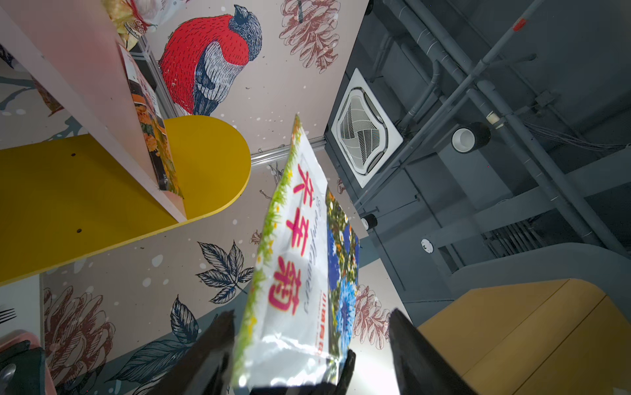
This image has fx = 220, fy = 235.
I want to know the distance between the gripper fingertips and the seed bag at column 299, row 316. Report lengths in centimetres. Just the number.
0.6

